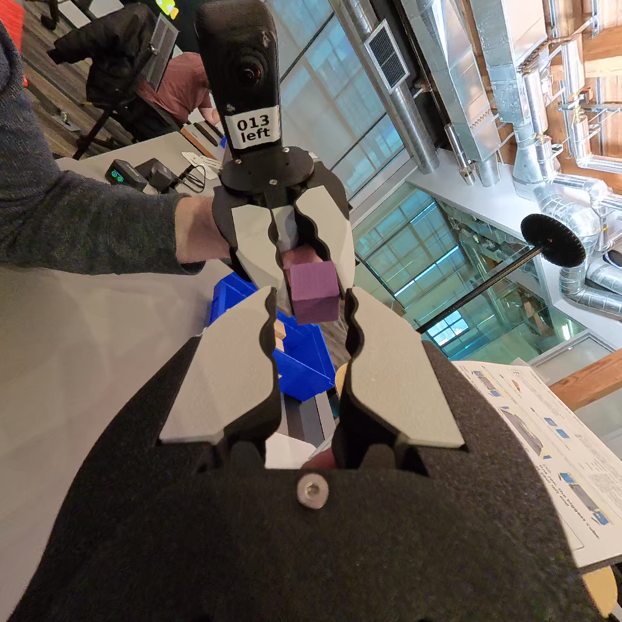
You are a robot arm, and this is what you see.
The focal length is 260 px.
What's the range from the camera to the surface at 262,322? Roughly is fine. About 10 cm from the camera.
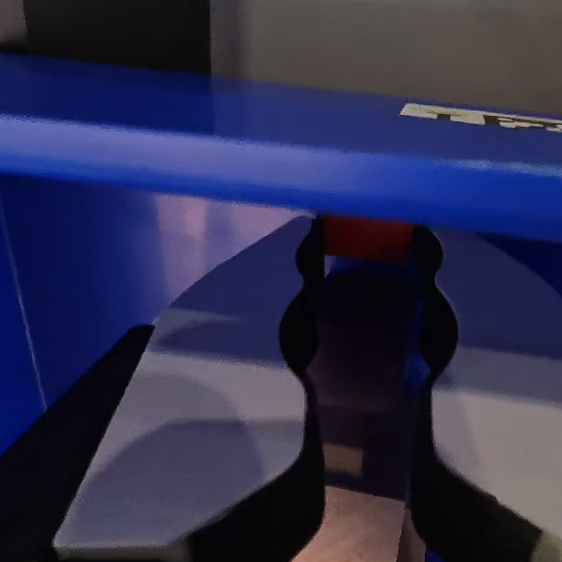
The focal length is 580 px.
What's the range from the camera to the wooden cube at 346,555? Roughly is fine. About 15 cm from the camera.
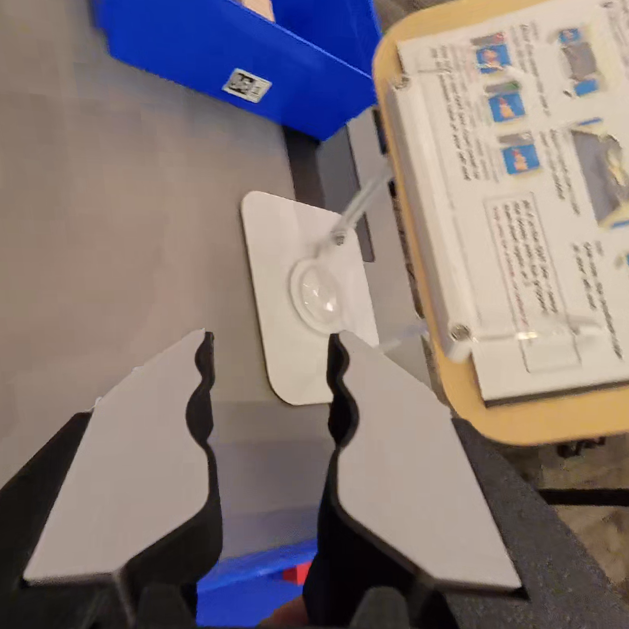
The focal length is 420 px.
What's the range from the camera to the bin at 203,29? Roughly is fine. About 39 cm from the camera.
